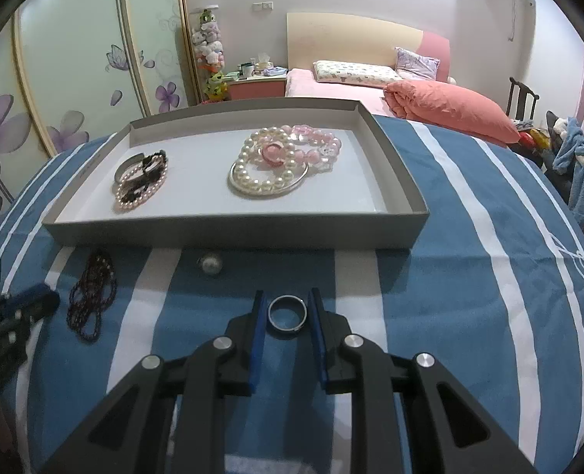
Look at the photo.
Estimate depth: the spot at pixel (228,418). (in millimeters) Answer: Around 81 mm.
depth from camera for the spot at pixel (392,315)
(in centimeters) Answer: It's roughly 11.3 cm from the lens.
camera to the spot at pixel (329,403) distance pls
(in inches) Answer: It's about 3.4 in away.
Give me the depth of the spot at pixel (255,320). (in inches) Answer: 3.5 in, roughly.
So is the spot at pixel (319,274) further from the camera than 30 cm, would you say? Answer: no
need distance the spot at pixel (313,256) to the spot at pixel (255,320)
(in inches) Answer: Around 2.4 in.
